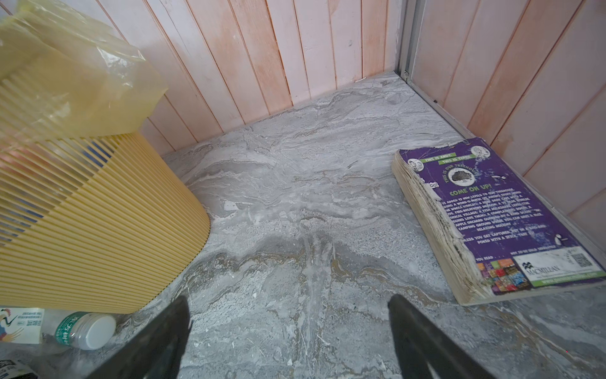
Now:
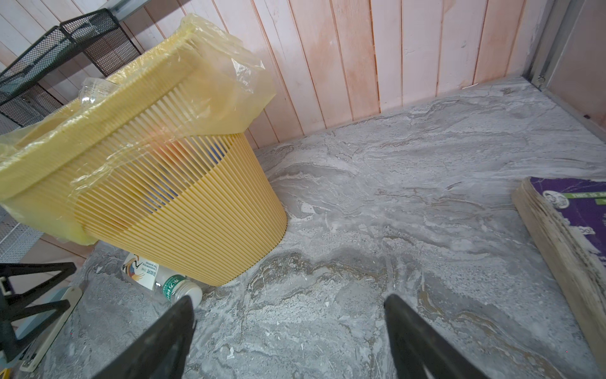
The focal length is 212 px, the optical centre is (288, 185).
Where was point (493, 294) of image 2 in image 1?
[383, 248]
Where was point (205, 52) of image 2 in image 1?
[53, 38]
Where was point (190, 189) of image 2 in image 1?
[62, 206]
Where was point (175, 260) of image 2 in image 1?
[61, 296]
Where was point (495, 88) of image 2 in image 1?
[376, 81]
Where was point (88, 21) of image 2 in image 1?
out of view
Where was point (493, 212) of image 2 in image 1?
[380, 182]
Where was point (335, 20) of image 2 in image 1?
[235, 14]
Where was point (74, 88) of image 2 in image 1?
out of view
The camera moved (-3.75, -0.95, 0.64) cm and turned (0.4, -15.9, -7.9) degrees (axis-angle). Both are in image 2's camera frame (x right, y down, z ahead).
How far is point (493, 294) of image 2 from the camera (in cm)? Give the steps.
Same point in image 1: (383, 248)
Lens distortion: small, but non-square pixels can throw off triangulation
Depth by eye ≈ 23.4 cm
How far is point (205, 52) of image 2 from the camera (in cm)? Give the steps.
Same point in image 1: (53, 38)
Lens distortion: small, but non-square pixels can throw off triangulation
Depth by eye ≈ 20.4 cm
